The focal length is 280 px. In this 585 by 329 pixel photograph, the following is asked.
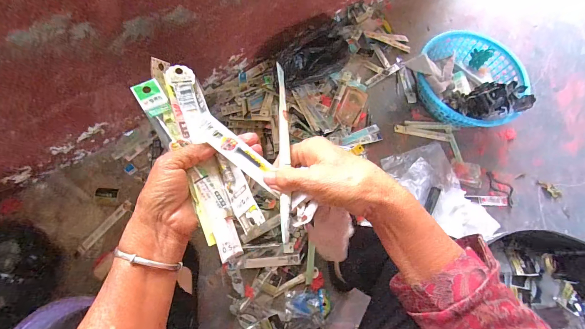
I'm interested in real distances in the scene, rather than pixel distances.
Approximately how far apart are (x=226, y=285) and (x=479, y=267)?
0.610 metres

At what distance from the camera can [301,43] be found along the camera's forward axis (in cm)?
86.1

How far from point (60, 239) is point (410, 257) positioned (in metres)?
0.844

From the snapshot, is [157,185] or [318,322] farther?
[318,322]

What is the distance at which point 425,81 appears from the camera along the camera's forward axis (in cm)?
78.2

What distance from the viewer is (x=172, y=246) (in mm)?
260

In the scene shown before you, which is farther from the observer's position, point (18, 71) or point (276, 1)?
point (276, 1)

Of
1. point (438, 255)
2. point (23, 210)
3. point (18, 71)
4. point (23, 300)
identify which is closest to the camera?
point (438, 255)

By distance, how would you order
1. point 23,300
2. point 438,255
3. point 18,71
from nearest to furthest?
point 438,255, point 18,71, point 23,300

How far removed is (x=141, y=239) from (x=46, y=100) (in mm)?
611

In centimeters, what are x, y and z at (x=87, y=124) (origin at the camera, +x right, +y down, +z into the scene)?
(-54.4, -10.6, 73.0)

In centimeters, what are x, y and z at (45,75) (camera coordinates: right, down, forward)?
(-52.4, -18.8, 58.5)

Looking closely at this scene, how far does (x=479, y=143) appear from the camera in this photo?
845 millimetres

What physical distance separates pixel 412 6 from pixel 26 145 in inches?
52.81

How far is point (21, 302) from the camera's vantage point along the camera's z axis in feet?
2.012

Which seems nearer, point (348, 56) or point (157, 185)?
point (157, 185)

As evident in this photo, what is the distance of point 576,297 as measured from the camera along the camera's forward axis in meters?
0.631

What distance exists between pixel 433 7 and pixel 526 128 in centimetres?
58.8

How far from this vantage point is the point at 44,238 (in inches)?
27.33

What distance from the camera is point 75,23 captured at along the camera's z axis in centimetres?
53.8

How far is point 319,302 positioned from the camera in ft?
2.220

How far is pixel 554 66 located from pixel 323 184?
116.2cm

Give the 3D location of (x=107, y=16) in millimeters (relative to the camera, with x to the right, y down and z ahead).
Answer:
(-375, -300, 557)
